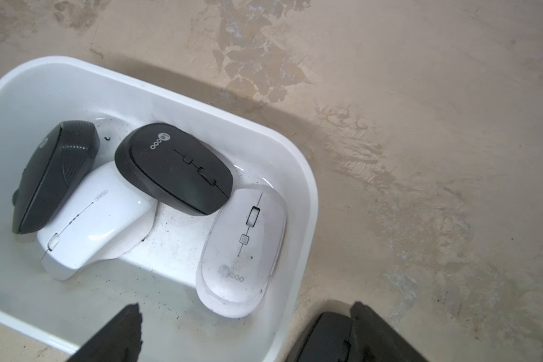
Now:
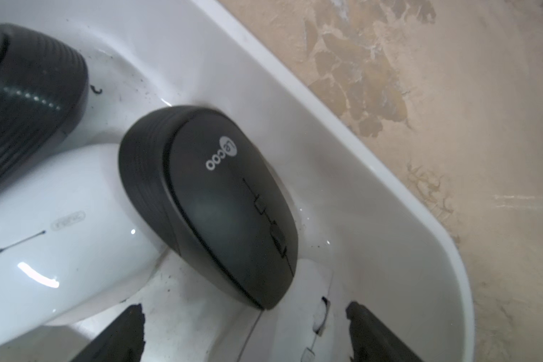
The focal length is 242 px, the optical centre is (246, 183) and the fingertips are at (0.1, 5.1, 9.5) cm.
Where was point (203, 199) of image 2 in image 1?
[153, 164]
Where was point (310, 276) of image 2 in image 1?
[244, 197]
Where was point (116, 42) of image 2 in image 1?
[108, 110]
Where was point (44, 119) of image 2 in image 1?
[80, 154]
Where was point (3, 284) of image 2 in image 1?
[81, 229]
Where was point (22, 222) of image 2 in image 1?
[84, 201]
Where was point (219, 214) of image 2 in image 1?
[164, 169]
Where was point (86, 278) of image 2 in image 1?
[115, 219]
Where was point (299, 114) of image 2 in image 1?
[192, 111]
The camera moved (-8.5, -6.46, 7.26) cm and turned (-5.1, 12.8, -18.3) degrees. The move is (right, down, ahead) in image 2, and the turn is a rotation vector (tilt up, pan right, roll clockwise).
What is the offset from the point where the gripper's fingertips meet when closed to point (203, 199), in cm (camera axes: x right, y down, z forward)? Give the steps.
Match in image 1: (153, 164)
Lens distortion: small
Without the rotation = (153, 164) rotated by (5.1, -12.8, 18.3) degrees = (99, 97)
Parallax in x = 99 - 203 = -104 px
Pixels from centre = 99 - 246 = -147 px
Depth = (focal length × move right - pixels from centre × move ahead) / parallax = (242 × (-8.5) - (-147) × 7.26) / (-104) = (-2057 - (-1067.22)) / (-104) = -989.78 / (-104) = 9.5 cm
Right of the camera = (x - centre x) × depth / focal length = (203 - 246) × 9.5 / 242 = -1.7 cm
Down from the camera = (y - centre y) × depth / focal length = (199 - 183) × 9.5 / 242 = 0.6 cm
Offset = (right, down, depth) - fingertips = (-1.7, 0.6, 9.5) - (0.1, 5.1, 9.5) = (-1.8, -4.5, 0.0) cm
Between the fingers? no
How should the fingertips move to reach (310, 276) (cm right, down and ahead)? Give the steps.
Match in image 1: (244, 197)
Lens distortion: small
Without the rotation = (244, 197) rotated by (5.1, -12.8, 18.3) degrees = (189, 166)
Parallax in x = 189 - 310 = -121 px
Pixels from centre = 189 - 246 = -57 px
Depth = (focal length × move right - pixels from centre × move ahead) / parallax = (242 × (-8.5) - (-57) × 7.26) / (-121) = (-2057 - (-413.82)) / (-121) = -1643.18 / (-121) = 13.6 cm
Right of the camera ≈ 3.6 cm
Down from the camera ≈ 4.9 cm
Offset = (right, down, depth) - fingertips = (3.6, 4.9, 13.6) - (0.1, 5.1, 9.5) = (3.5, -0.2, 4.1) cm
Between the fingers? no
